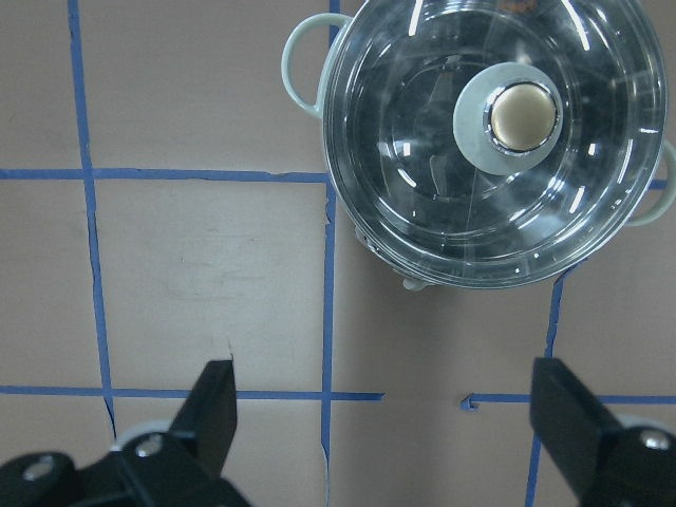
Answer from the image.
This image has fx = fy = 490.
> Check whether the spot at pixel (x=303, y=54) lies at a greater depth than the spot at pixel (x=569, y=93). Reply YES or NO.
YES
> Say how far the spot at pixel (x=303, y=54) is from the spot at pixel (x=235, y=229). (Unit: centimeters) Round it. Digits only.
18
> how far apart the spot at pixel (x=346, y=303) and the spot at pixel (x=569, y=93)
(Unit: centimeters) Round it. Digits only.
28
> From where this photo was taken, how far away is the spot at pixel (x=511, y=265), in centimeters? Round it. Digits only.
37
